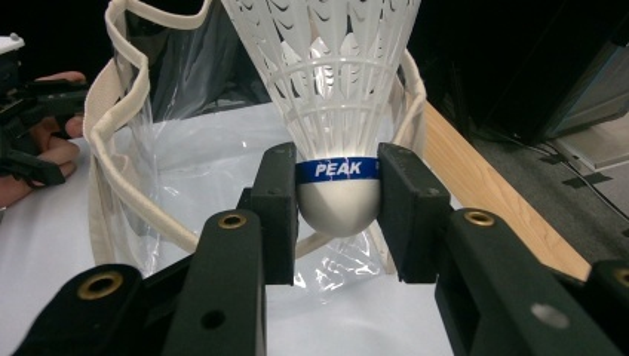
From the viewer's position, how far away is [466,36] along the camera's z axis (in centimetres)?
126.8

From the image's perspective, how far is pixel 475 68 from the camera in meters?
1.294

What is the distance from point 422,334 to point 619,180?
157.7 centimetres

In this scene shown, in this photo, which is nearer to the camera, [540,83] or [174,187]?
[174,187]

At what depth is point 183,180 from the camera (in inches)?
15.63

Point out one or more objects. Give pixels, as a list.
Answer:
- shuttlecock (337, 111)

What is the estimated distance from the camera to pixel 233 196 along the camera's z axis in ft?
1.255

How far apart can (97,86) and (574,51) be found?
145.4cm

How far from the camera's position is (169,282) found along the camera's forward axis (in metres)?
0.068

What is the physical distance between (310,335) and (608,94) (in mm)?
1804

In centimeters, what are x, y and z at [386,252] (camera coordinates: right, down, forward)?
(7.5, 7.8, 33.4)

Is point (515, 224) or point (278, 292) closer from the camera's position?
point (278, 292)

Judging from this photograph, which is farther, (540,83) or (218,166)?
(540,83)

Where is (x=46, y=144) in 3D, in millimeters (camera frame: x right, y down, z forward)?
(-298, -37, 357)

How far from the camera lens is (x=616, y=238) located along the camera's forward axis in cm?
115.2

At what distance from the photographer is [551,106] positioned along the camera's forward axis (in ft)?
4.173

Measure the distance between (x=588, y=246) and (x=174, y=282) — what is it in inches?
57.82

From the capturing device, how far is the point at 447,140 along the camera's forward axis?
49.0 centimetres
